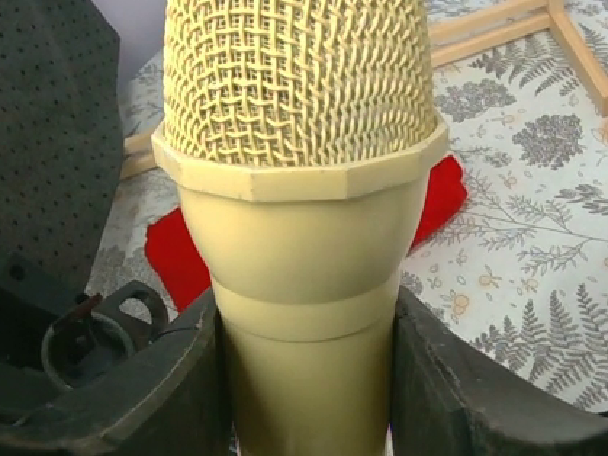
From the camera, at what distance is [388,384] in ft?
0.41

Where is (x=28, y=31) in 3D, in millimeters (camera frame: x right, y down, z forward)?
(-267, -191, 608)

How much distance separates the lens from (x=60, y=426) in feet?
0.23

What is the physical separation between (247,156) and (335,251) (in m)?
0.02

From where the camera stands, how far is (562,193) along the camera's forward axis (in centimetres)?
48.8

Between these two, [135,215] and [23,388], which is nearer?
[23,388]

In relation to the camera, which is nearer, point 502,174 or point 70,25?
point 502,174

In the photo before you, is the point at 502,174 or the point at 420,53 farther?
the point at 502,174

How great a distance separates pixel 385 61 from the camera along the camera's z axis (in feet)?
0.30

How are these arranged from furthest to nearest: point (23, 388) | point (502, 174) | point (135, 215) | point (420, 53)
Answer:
point (135, 215), point (502, 174), point (23, 388), point (420, 53)

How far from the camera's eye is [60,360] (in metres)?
0.28

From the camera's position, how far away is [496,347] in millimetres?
433

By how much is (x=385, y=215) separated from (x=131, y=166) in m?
0.63

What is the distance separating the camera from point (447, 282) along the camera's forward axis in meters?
0.48

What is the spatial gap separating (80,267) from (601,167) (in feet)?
1.44

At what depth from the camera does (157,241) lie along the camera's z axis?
58.1 cm

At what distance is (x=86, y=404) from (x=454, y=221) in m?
0.46

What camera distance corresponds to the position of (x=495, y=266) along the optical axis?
471mm

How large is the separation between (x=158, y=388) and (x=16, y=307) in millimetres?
225

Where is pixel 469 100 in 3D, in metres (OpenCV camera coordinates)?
(0.155, -0.119, 0.585)

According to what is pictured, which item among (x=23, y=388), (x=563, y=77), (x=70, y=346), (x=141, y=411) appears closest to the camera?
(x=141, y=411)

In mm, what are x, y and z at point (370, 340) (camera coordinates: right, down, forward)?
(12, 20, 114)

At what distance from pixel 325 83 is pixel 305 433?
2.61 inches
